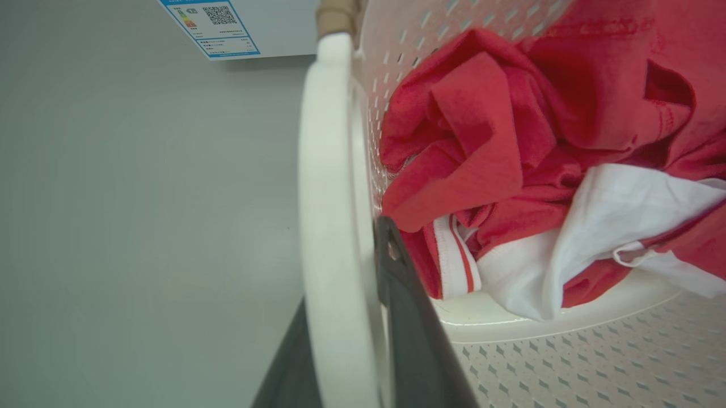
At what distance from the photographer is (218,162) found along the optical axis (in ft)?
1.192

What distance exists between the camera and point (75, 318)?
1.091 feet

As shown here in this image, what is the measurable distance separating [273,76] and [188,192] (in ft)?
0.640

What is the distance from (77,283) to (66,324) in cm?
5.6

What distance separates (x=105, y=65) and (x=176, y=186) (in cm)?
20.1

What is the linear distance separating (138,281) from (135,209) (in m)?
0.094

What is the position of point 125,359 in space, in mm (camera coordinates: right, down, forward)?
(-306, 184, 335)

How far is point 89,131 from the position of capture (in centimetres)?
35.0

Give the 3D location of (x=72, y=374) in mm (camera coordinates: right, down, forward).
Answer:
(-377, 205, 327)

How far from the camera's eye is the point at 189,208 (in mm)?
357

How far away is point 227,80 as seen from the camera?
36.9cm

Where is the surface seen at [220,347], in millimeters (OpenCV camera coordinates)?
(-176, 160, 330)

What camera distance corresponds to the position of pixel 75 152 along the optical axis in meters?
0.347

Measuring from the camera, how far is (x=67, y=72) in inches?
13.79

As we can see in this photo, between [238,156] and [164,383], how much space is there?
1.007ft

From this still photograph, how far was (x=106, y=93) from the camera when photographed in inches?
13.94

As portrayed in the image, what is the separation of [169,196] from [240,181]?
0.309 ft

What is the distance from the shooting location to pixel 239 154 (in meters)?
0.366
